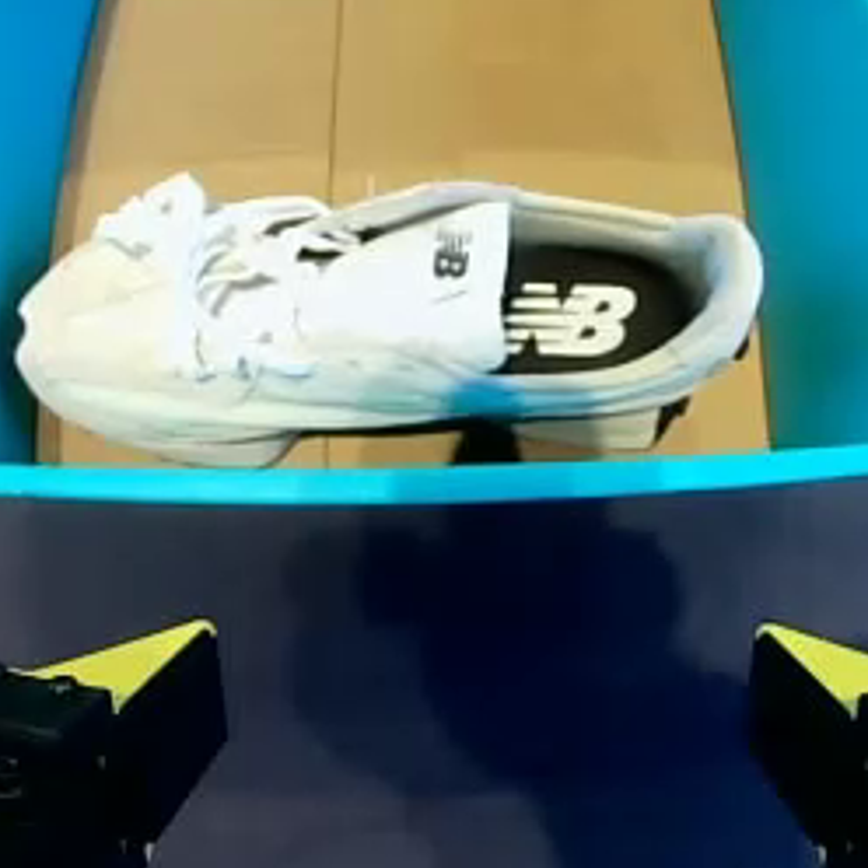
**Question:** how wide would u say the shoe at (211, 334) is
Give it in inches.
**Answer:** Roughly 3.0 inches

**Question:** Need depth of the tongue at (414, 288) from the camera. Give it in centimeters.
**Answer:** Roughly 21.7 centimeters

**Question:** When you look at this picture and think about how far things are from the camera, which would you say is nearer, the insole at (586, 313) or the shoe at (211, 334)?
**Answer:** The shoe

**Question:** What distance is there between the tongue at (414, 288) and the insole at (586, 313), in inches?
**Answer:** Roughly 3.6 inches

